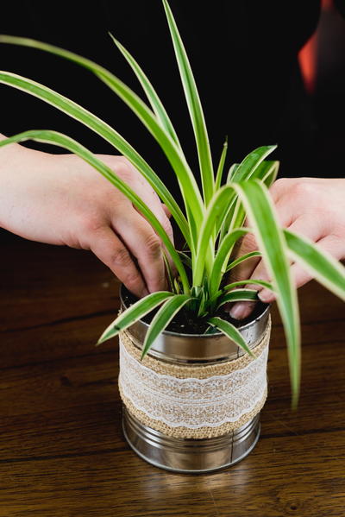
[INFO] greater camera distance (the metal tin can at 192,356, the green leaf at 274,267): the metal tin can
